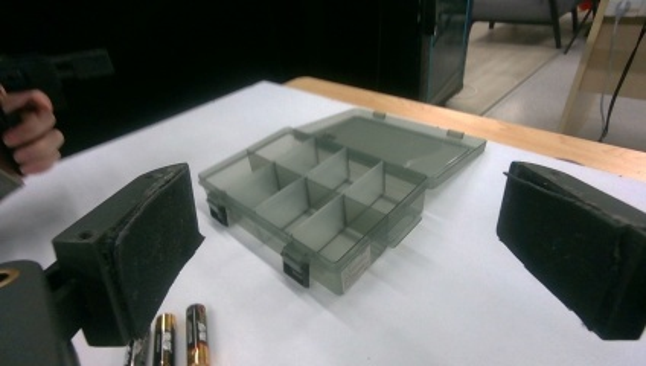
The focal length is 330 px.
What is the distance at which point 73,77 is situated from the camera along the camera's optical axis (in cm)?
34.6

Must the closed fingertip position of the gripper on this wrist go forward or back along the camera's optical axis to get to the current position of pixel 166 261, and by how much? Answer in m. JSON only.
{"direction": "back", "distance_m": 0.036}

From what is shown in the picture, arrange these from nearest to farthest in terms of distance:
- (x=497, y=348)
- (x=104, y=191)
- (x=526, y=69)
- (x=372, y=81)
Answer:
(x=497, y=348)
(x=104, y=191)
(x=372, y=81)
(x=526, y=69)

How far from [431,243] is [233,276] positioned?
0.17m

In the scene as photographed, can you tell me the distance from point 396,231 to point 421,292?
0.160 ft

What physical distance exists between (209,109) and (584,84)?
142.4cm

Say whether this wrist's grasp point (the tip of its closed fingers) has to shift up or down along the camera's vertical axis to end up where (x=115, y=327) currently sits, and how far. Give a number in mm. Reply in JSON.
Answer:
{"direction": "down", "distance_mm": 21}

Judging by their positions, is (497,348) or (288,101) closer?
(497,348)

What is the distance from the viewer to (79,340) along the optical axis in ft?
0.81

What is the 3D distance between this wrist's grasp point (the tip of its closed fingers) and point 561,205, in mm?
60

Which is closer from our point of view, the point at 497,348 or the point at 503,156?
the point at 497,348

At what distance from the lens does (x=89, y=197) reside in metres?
0.41

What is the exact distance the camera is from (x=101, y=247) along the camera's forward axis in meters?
0.06

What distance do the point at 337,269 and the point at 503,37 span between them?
148.72 inches

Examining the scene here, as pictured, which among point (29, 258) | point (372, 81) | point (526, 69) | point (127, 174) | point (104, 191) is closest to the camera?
point (29, 258)

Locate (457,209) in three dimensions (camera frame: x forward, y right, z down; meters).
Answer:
(0.319, 0.130, 0.026)

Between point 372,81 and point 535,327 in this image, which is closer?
point 535,327

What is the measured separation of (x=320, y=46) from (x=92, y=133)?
0.90 m

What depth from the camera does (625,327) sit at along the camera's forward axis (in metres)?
0.06

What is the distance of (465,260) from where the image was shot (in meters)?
0.27

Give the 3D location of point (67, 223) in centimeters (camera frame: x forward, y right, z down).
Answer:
(37.0, -28.7, 4.6)

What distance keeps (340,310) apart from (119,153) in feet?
1.43

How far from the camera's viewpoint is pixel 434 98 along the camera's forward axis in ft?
6.00

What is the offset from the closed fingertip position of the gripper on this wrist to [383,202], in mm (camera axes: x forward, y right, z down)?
(227, 53, 13)

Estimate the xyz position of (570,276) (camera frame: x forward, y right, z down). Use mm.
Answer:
(70, 53, 20)

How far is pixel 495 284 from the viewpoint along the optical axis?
24.7 centimetres

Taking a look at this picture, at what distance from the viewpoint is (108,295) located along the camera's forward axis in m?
0.06
